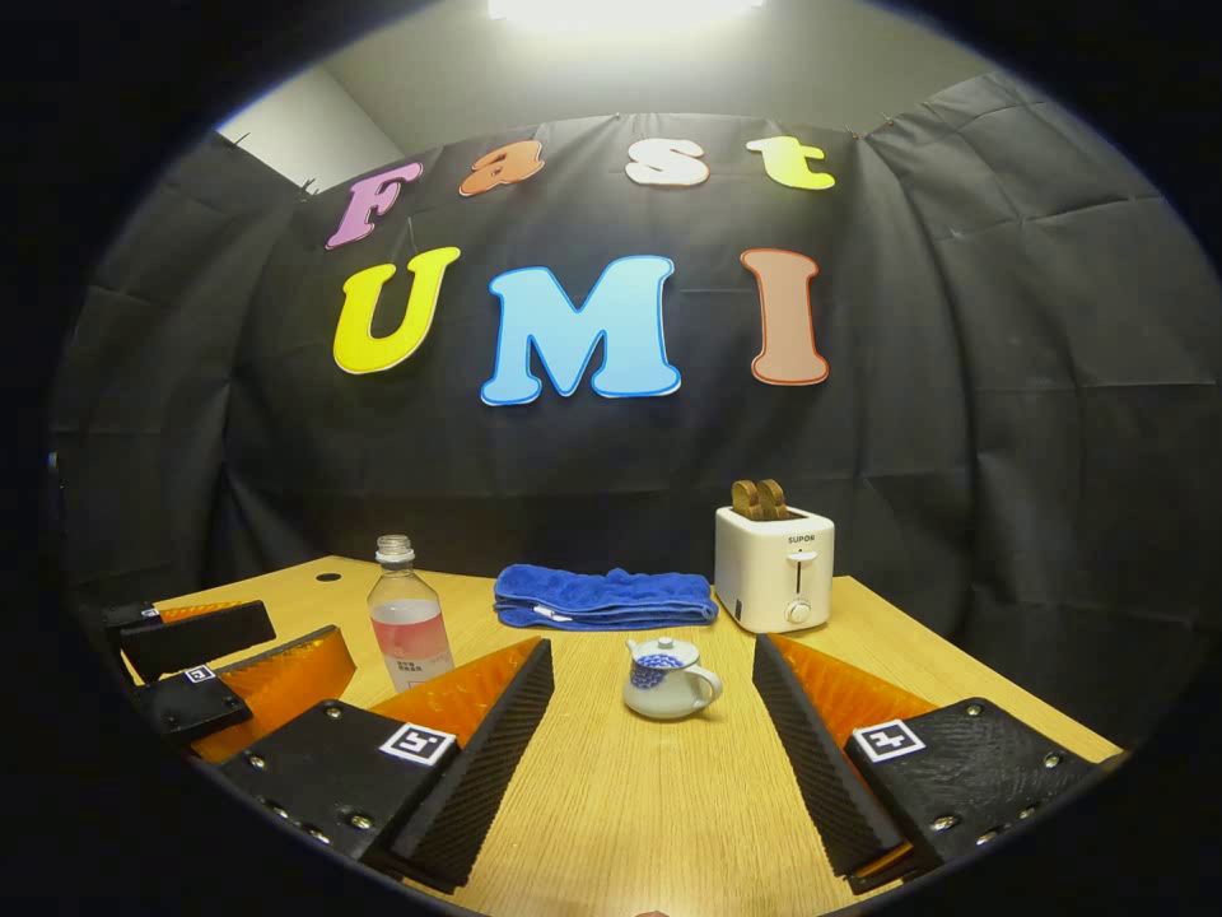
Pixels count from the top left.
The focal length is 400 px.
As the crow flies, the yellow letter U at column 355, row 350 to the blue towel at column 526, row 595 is 26.0in.
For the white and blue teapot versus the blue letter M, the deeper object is the blue letter M.
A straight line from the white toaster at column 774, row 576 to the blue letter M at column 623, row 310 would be 21.7in long.
